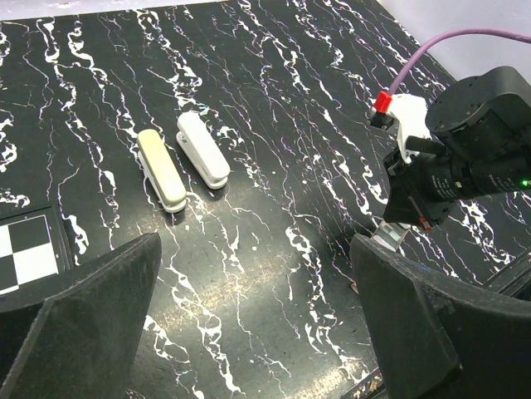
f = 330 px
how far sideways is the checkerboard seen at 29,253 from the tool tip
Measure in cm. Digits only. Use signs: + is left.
24.1
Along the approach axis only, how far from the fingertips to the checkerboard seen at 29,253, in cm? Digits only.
9.3
